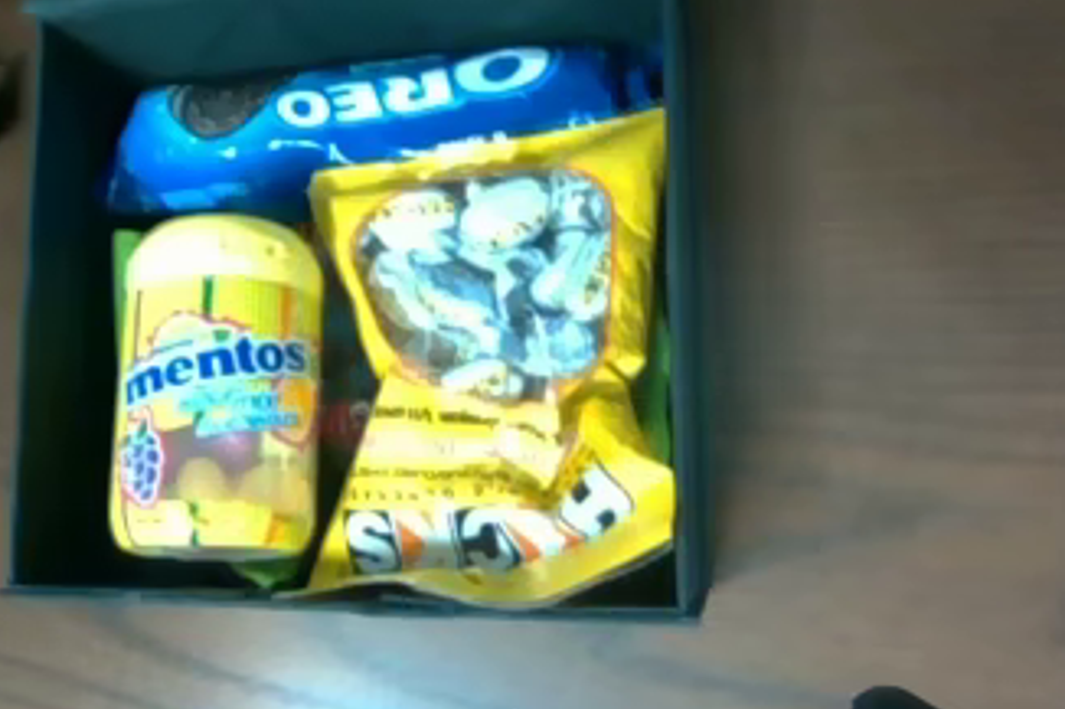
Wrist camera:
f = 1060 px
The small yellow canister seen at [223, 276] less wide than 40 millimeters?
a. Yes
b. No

b

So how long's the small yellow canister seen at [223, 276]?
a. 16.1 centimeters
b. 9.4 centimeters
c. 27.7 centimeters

b

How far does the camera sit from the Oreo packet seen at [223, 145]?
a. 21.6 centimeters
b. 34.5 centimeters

b

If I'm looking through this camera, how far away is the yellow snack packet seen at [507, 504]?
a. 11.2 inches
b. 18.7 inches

a

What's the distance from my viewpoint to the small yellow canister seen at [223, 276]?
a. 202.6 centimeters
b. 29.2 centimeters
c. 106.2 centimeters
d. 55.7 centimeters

b

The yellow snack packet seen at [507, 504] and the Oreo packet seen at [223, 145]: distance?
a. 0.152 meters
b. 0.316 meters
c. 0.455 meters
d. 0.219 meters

a

